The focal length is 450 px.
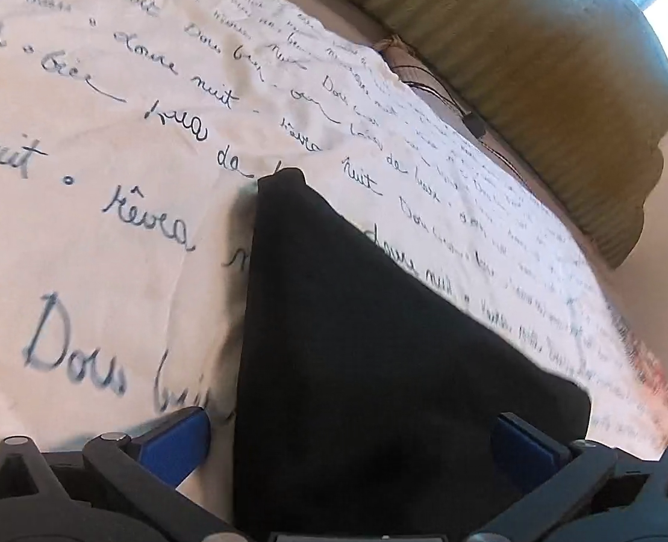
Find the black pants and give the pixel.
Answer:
[364, 363]

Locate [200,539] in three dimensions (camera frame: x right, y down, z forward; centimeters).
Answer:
(-2.2, 4.2, 6.0)

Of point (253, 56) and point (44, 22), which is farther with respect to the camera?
point (253, 56)

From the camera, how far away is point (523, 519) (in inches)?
2.46

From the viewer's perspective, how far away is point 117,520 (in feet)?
0.19

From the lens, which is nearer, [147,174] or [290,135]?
[147,174]

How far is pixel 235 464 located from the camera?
0.13 metres

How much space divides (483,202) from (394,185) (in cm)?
23.4

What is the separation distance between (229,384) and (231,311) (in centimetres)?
3.0

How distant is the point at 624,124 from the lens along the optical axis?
1431mm

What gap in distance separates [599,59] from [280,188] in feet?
5.15

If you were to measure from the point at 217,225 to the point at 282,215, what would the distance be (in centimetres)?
2.9

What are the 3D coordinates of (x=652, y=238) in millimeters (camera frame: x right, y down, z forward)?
(1673, -210, 1947)

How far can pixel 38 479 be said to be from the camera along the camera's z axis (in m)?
0.07

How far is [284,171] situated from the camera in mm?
220

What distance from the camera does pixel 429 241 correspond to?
1.111ft

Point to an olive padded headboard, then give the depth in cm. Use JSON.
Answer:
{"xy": [545, 74], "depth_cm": 130.2}

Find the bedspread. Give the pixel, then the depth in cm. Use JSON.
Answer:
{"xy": [63, 159], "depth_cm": 14.6}

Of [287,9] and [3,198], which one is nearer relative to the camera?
[3,198]

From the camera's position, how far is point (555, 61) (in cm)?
125.7
